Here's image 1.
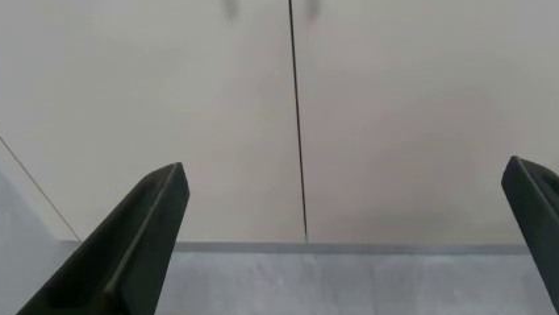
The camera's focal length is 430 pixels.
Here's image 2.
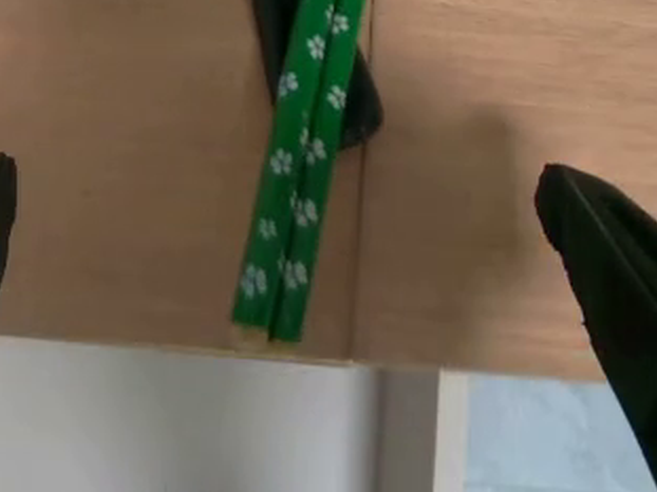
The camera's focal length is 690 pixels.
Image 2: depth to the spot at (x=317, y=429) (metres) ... 0.580
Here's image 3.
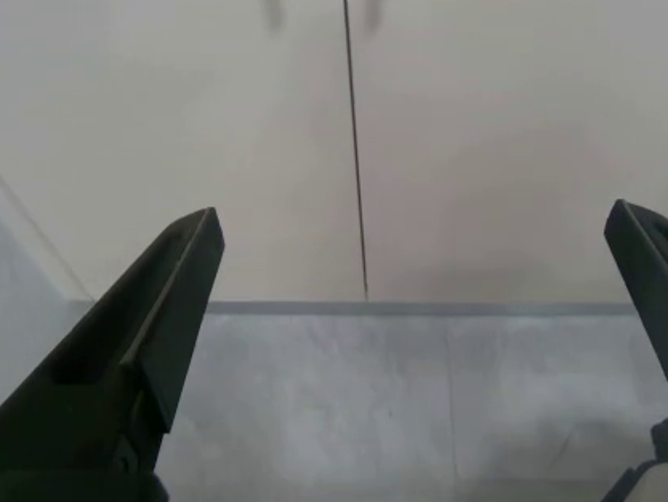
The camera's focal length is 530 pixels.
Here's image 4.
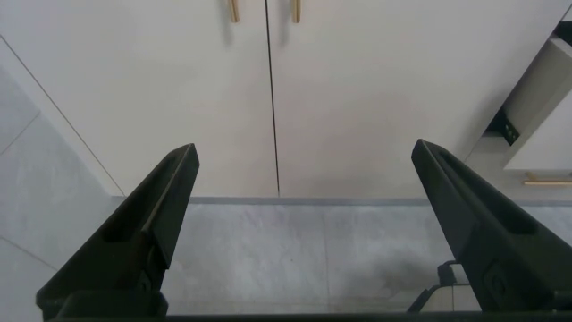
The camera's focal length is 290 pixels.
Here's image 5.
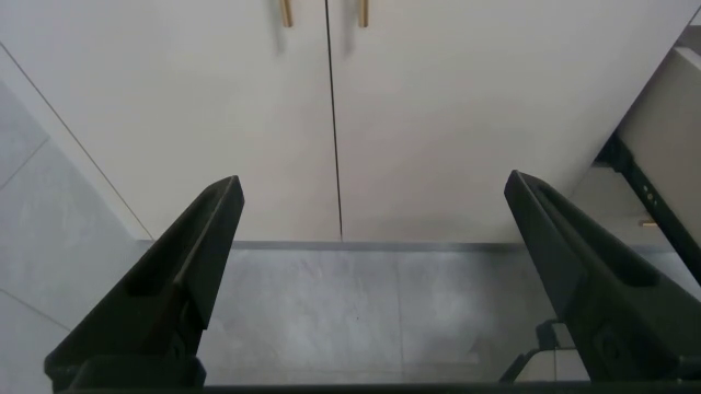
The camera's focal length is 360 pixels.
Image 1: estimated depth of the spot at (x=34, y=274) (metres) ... 0.703
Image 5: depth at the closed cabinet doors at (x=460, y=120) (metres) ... 0.490
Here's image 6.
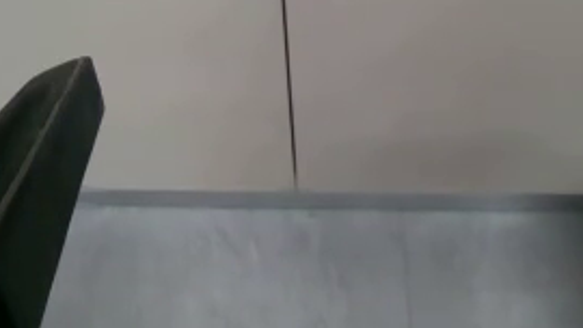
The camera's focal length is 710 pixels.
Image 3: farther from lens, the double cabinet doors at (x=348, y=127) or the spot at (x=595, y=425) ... spot at (x=595, y=425)
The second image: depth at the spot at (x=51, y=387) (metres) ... 0.532
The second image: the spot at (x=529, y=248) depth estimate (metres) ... 0.186
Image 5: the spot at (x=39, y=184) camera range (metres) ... 0.526
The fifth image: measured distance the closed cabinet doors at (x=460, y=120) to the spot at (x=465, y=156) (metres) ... 0.069
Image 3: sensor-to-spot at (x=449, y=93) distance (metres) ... 0.458
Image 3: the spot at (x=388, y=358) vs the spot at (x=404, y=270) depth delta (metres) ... 0.133
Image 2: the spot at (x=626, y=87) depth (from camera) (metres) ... 0.196
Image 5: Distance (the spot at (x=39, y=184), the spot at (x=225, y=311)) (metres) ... 0.394
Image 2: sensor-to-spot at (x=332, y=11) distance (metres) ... 0.167
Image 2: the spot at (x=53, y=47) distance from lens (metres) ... 0.163
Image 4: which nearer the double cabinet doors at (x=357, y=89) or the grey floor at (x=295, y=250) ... double cabinet doors
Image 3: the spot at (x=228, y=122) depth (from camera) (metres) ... 0.509
